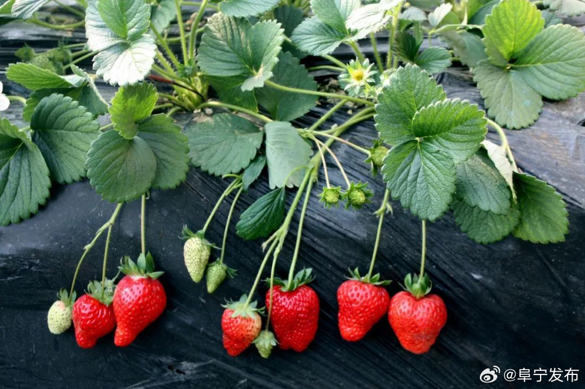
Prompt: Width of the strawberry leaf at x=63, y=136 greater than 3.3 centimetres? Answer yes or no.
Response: yes

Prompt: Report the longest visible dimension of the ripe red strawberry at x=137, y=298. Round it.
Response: 6 centimetres

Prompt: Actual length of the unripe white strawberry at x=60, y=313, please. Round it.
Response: 3 centimetres

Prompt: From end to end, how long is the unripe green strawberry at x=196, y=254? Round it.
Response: 3 centimetres

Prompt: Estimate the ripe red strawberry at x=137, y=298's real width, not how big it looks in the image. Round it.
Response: 3 centimetres

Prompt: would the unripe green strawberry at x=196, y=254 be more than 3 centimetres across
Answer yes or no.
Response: no

